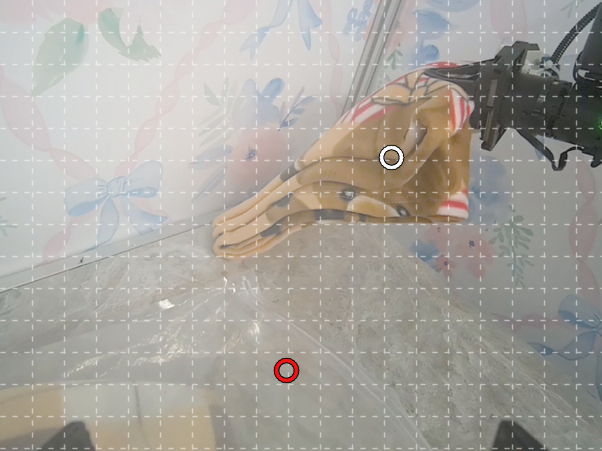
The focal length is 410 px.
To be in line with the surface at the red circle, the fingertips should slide ten millimetres left.
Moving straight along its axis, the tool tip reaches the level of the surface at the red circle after three hundred twelve millimetres.
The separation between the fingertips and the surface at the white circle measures three hundred sixty-four millimetres.
